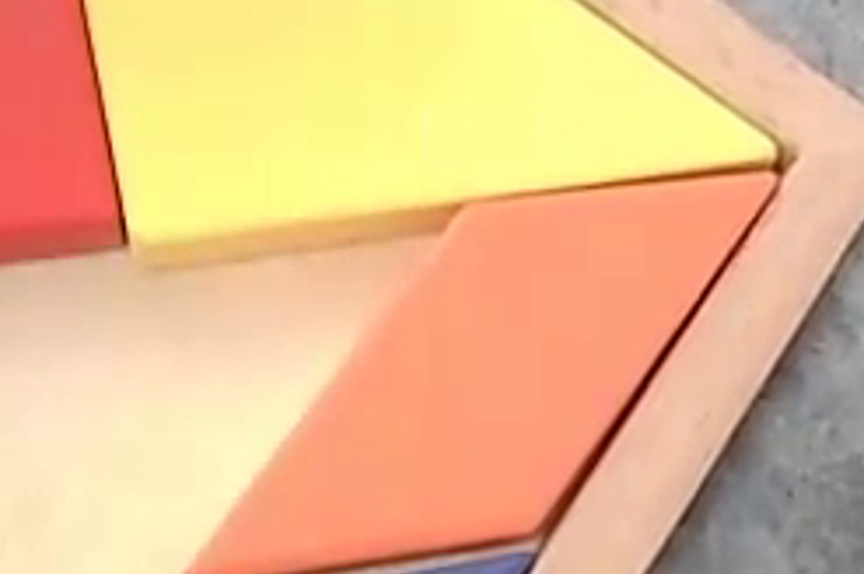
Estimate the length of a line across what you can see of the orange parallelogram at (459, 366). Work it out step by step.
Physical size: about 2.6 cm
Endpoints: (383, 308), (589, 465)
Apparent size = sqrt((589 - 383)^2 + (465 - 308)^2) = 259 px
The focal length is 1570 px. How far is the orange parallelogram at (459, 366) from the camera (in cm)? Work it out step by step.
Distance from the camera = focal length * physical size / apparent size = 1570 * 2.6 / 259 = 15.8 cm
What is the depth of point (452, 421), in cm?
15.8
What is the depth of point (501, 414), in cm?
16.0
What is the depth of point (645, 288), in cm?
16.5
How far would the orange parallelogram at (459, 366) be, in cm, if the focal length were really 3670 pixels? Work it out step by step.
Distance from the camera = focal length * physical size / apparent size = 3670 * 2.6 / 259 = 36.8 cm
